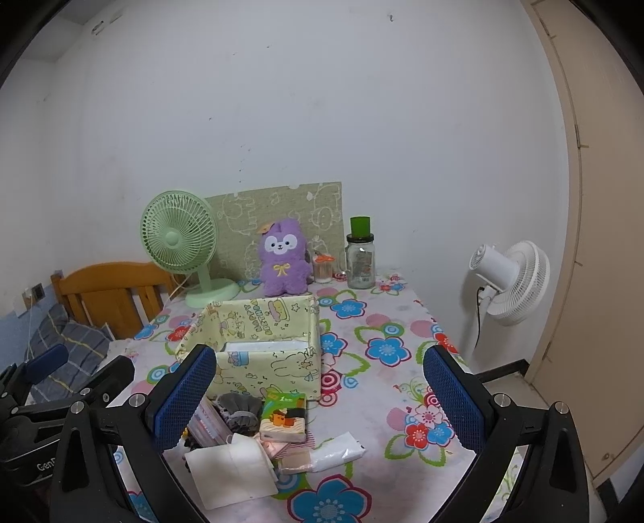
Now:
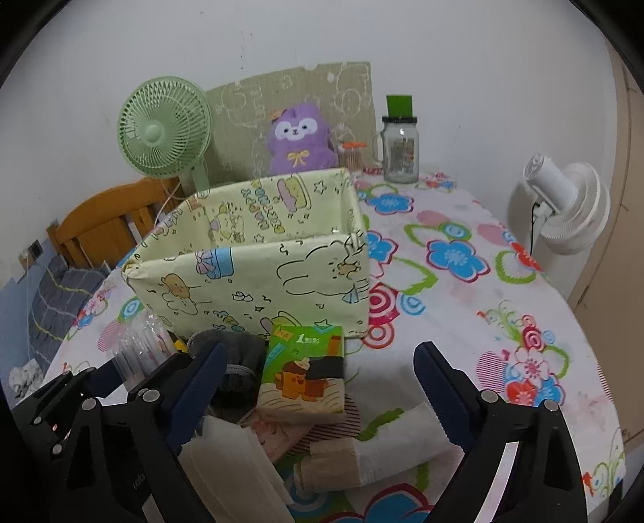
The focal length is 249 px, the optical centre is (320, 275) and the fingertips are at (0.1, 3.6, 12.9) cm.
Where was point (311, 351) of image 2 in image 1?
[288, 405]
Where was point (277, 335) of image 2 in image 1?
[270, 397]
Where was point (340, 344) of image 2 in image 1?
[303, 402]
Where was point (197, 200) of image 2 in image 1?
[213, 308]
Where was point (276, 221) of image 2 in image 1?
[266, 326]
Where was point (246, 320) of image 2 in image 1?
[251, 388]
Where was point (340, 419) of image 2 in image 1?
[303, 438]
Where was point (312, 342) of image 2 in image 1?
[288, 401]
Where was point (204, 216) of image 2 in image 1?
[217, 318]
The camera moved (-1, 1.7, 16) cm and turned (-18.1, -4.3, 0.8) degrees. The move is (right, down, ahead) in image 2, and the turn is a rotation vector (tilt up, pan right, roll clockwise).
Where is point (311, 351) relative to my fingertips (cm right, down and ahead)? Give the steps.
Same point in image 1: (288, 405)
Lens distortion: too large to triangulate
Depth by eye: about 16.0 cm
Right of the camera = (x - centre x) * depth / focal length = (311 - 320) * 16.0 / 249 = -0.6 cm
Down from the camera = (y - centre y) * depth / focal length = (351 - 275) * 16.0 / 249 = 4.9 cm
From the fingertips = (right, down, depth) - fingertips = (-0.6, 4.9, 16.0) - (0.1, 3.6, 12.9) = (-0.7, 1.3, 3.1) cm
Would closing now pinch that exact spot? no
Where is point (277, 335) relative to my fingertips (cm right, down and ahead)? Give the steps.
Same point in image 1: (270, 397)
Lens distortion: too large to triangulate
Depth by eye: about 17.1 cm
Right of the camera = (x - centre x) * depth / focal length = (277 - 320) * 17.1 / 249 = -3.0 cm
Down from the camera = (y - centre y) * depth / focal length = (335 - 275) * 17.1 / 249 = 4.1 cm
From the fingertips = (right, down, depth) - fingertips = (-3.0, 4.1, 17.1) - (0.1, 3.6, 12.9) = (-3.1, 0.5, 4.2) cm
Would closing now pinch that exact spot? no
